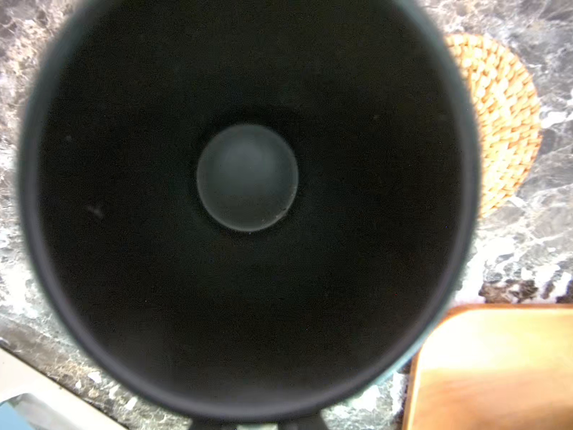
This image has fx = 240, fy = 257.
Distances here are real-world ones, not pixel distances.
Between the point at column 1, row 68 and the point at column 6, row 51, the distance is 10 millimetres.
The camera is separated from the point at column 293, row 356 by 68 millimetres.
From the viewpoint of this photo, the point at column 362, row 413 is 199 millimetres away.
